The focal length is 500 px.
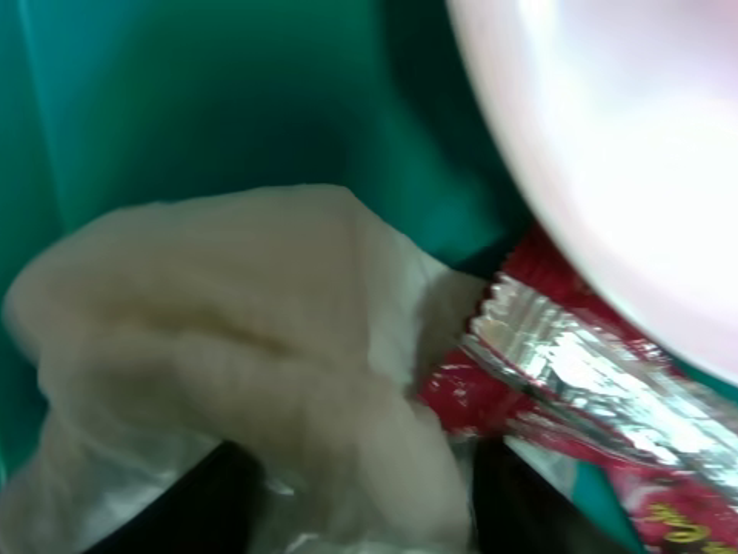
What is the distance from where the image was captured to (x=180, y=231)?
0.085 m

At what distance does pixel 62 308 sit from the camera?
84 millimetres

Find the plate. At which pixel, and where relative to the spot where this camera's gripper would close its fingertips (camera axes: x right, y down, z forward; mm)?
[675, 154], offset (49, -53, -17)

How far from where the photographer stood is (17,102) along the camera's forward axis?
3.25 inches

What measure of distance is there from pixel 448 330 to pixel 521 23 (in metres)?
0.049

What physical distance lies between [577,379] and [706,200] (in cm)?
3.6

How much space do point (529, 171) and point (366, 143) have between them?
3.2 centimetres

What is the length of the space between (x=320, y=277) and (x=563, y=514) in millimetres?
50

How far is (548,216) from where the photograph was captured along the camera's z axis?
70mm

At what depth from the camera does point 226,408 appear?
0.082 m

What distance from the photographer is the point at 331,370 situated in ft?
0.275

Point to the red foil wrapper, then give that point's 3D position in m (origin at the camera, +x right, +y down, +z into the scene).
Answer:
(569, 391), at (0.034, 0.019, 0.083)

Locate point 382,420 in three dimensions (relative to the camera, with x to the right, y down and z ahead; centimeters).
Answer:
(0.2, 2.4, 8.3)

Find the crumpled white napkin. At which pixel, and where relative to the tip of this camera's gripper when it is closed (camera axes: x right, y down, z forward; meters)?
[229,339], offset (-0.022, -0.024, -0.011)

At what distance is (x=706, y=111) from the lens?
7.9cm

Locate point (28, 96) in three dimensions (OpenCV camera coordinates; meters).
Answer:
(-0.057, -0.030, 0.084)

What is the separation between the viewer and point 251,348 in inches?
3.29
